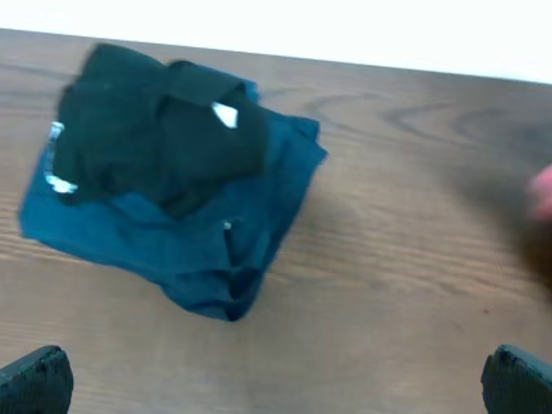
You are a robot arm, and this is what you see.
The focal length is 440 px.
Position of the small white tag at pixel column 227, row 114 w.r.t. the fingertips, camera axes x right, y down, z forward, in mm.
(-53, -138, 365)
